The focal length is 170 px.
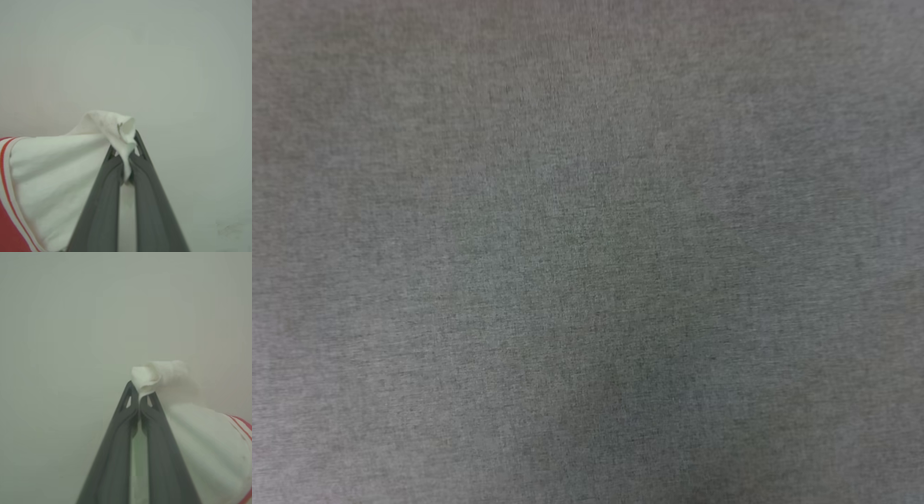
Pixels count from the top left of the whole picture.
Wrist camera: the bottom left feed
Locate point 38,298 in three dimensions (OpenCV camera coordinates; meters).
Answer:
(-0.117, -0.108, 0.238)

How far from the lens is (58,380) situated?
260mm

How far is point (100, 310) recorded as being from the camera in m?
0.240

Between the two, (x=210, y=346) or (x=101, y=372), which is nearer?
(x=101, y=372)

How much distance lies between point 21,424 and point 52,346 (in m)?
0.131

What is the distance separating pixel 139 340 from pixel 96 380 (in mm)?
86

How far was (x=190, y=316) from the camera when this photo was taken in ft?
0.929

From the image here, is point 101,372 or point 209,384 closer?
point 101,372

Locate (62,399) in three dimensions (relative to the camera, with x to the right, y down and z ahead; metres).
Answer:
(-0.093, 0.032, 0.267)

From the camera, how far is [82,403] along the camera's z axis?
10.48 inches

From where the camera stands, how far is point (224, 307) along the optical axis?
29.9 centimetres

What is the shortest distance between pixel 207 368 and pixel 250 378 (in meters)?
0.105

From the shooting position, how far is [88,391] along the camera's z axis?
0.262 meters

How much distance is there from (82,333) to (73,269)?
0.095m

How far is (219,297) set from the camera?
0.294 metres

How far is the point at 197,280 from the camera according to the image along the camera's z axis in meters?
0.284

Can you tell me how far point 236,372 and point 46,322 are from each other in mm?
353

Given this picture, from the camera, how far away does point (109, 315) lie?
240 mm

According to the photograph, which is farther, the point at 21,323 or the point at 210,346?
the point at 210,346

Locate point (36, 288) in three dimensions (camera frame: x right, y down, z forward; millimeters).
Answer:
(-119, -121, 236)

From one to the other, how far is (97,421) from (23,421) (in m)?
0.112
